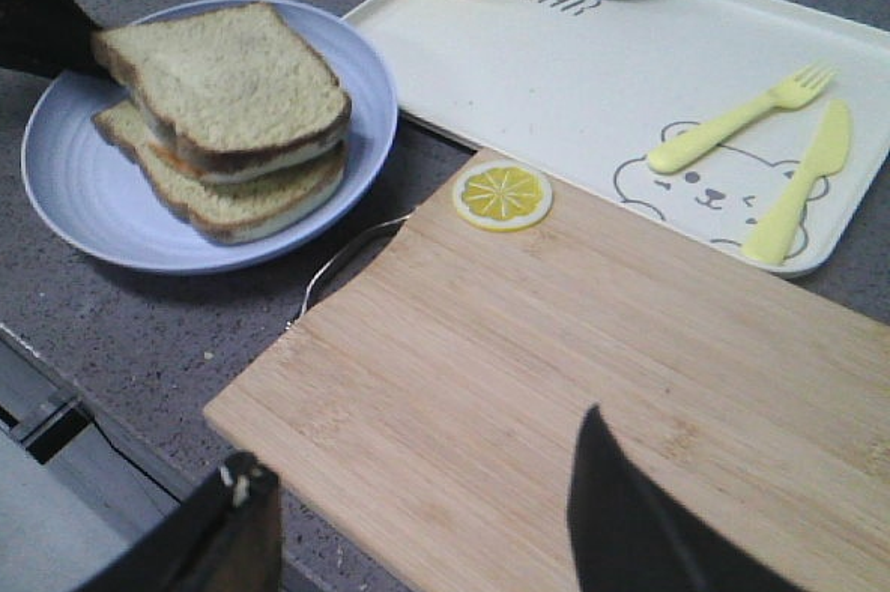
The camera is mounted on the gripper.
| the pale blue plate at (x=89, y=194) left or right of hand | left |
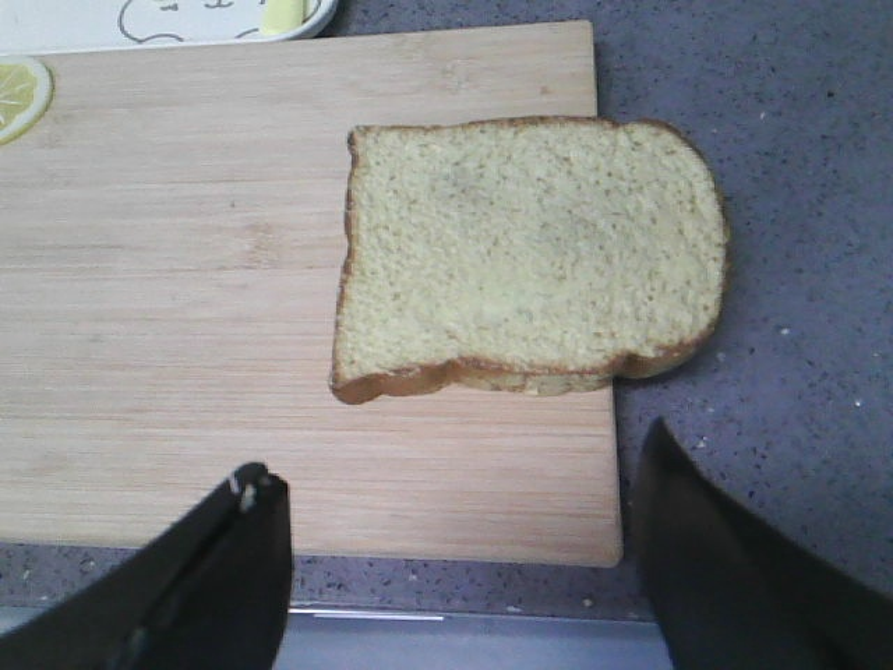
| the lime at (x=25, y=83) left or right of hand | left |
